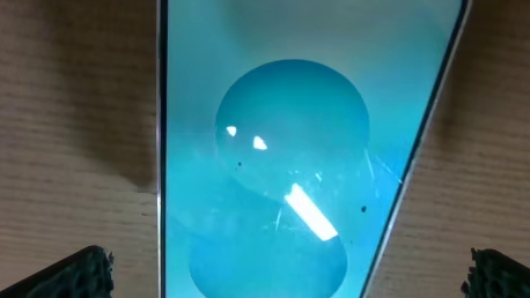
In the tool frame, the phone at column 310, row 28 is offset from the fingertips by 1 centimeter to the right, 6 centimeters up and 2 centimeters forward.
